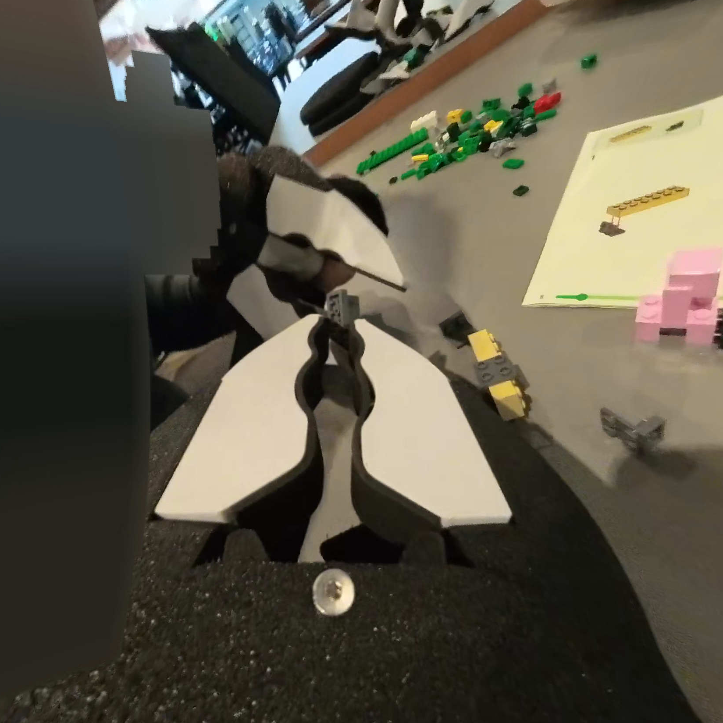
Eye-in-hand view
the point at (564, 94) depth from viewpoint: 13.0 in.
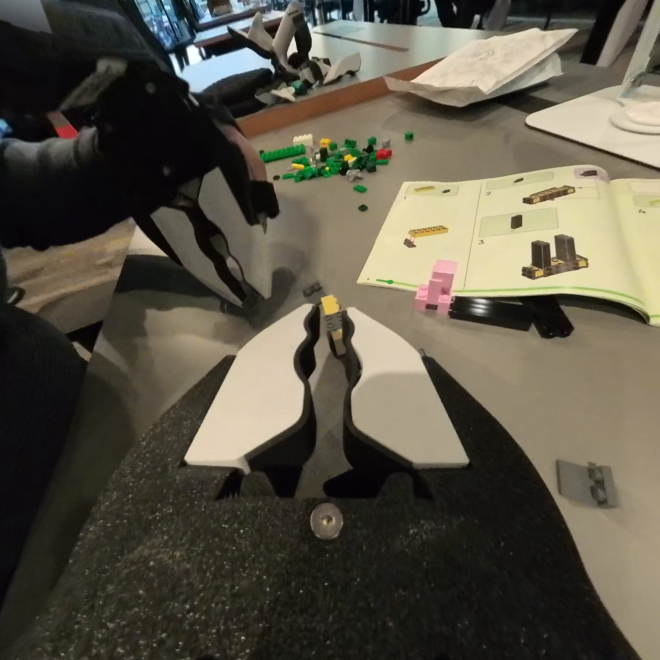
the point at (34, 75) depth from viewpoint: 4.2 in.
